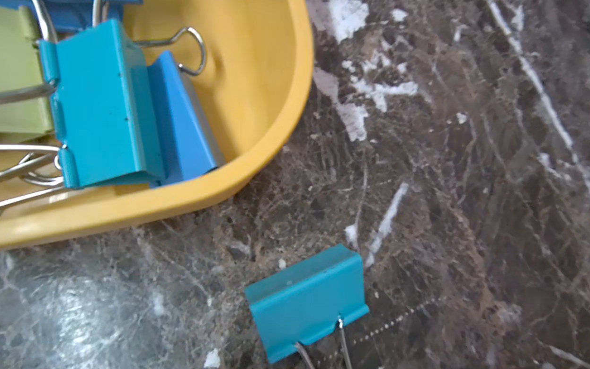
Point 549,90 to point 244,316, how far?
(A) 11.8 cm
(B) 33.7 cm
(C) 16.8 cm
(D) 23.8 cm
(D)
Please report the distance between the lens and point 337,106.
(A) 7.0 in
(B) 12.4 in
(A)
